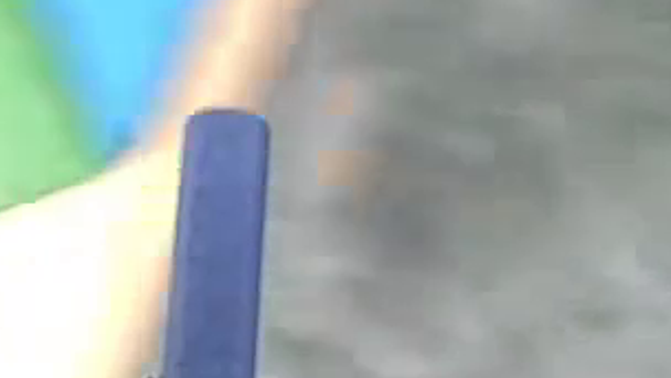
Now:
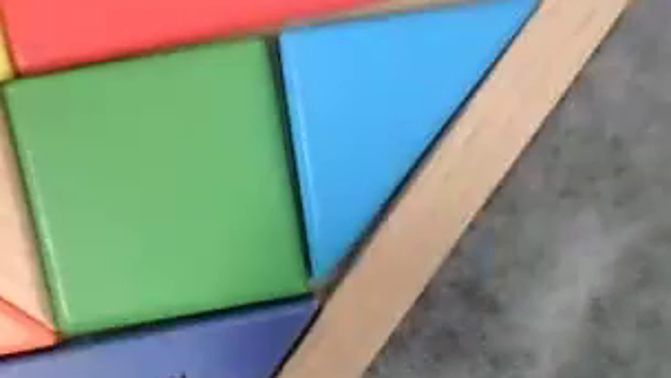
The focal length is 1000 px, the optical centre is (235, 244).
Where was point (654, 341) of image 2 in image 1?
[448, 172]
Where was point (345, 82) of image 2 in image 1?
out of view
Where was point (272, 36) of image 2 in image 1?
out of view
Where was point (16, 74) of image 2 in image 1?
out of view
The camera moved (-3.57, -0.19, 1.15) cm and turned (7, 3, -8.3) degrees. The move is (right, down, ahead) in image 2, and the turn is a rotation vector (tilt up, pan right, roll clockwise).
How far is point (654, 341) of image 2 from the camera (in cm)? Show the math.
Match in image 1: (448, 172)
Lens distortion: small
Without the rotation = (448, 172) rotated by (-7, -3, 8.3) degrees = (393, 322)
Parallax in x = 393 - 654 = -261 px
Pixels from centre = 393 - 235 = 158 px
Depth = (focal length × move right - pixels from centre × move ahead) / parallax = (1000 × (-3.57) - 158 × 1.15) / (-261) = (-3570 - 181.7) / (-261) = -3751.7 / (-261) = 14.4 cm
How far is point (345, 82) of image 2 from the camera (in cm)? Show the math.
Match in image 1: out of view, so can't triangulate
Depth by eye ≈ 13.8 cm
